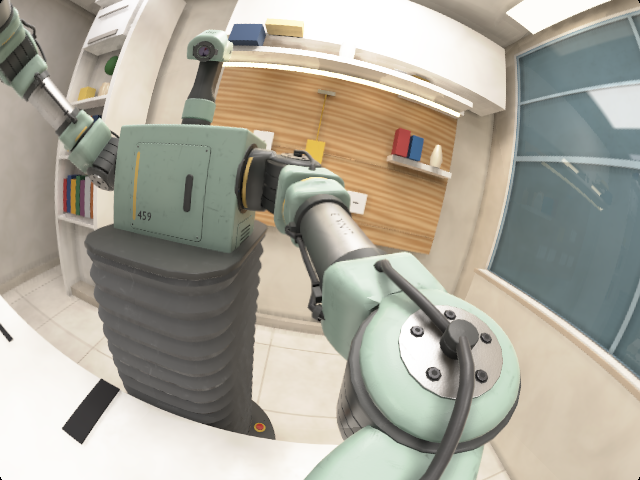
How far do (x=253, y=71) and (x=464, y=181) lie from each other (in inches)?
72.32

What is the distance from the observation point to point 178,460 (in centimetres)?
23.3

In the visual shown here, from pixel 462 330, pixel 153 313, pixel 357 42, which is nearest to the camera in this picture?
pixel 462 330

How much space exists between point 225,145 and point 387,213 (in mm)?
1470

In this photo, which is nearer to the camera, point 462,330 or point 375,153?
point 462,330

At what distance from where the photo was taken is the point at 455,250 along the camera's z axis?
72.44 inches

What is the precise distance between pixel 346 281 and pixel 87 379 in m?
0.620

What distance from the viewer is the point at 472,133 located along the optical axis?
1589 millimetres

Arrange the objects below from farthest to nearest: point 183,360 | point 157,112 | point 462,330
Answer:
point 157,112, point 183,360, point 462,330

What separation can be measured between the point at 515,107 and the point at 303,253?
7.011ft

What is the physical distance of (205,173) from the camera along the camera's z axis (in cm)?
34.0

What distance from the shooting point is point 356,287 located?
0.137 metres

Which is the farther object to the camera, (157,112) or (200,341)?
(157,112)

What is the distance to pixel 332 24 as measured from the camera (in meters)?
1.067

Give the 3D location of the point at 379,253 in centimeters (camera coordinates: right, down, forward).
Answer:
(4.4, 1.0, 17.4)

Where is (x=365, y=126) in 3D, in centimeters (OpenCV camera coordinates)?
(31.2, -77.8, 150.1)

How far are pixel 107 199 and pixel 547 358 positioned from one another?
2875 millimetres

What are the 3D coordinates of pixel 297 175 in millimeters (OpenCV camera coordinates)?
(-29, -84, 303)

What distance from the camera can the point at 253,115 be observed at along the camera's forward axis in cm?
145.4

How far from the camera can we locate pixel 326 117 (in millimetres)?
1479

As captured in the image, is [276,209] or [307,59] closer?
[276,209]

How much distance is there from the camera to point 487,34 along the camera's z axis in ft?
3.839

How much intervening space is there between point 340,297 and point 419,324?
0.179ft
